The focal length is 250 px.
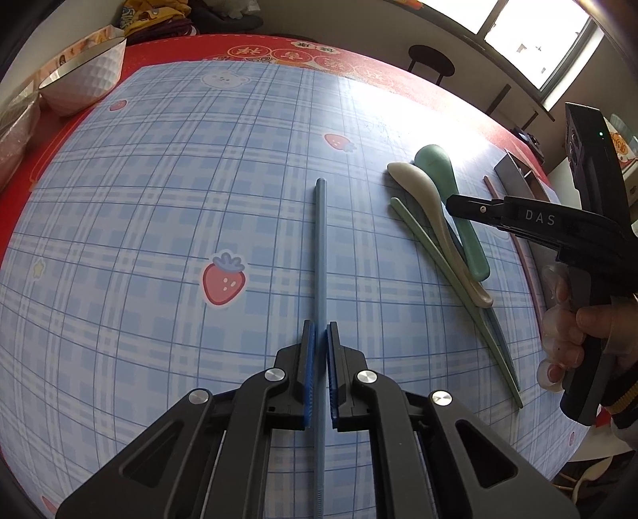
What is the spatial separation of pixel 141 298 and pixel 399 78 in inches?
20.90

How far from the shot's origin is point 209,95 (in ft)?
0.654

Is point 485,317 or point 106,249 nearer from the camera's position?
point 106,249

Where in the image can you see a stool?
(430, 64)

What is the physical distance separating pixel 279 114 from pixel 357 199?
12.0 centimetres

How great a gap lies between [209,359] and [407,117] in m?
0.344

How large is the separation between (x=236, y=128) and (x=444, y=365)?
246mm

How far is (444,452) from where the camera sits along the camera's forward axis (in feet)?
0.143

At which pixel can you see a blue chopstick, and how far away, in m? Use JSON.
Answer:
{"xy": [320, 247], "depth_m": 0.151}

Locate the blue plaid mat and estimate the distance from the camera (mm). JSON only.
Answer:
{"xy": [159, 223], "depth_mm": 132}

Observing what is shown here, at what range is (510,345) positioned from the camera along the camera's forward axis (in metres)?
0.162

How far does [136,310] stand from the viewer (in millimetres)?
108

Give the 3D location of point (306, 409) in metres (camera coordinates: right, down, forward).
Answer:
(-0.003, 0.045, 0.068)

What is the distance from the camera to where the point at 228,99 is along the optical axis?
0.201 meters

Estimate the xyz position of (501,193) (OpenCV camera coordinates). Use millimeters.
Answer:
(262, -103, 266)

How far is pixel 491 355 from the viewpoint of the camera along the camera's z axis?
0.500 ft

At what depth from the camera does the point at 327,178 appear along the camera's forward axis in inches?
7.09

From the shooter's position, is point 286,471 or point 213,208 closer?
point 286,471

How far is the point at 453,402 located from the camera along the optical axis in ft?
0.197

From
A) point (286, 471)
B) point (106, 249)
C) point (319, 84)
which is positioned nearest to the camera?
point (286, 471)

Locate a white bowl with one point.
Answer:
(87, 76)
